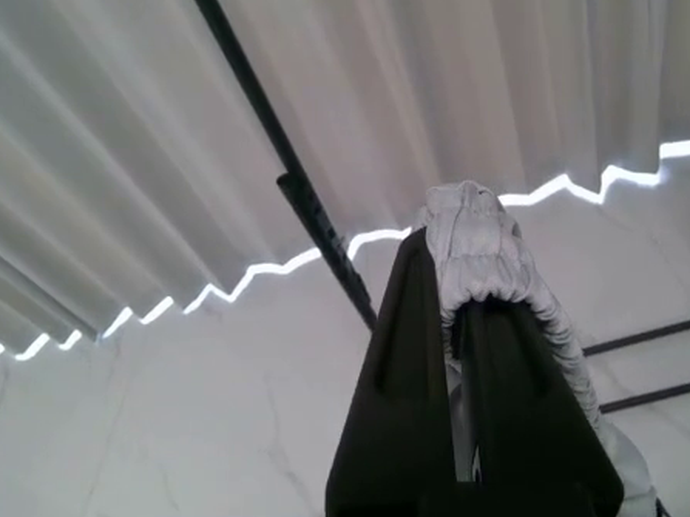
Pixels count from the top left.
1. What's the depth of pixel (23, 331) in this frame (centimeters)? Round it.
180
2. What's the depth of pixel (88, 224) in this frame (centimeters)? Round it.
152
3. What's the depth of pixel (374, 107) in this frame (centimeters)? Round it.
128
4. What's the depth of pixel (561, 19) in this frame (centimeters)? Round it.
111
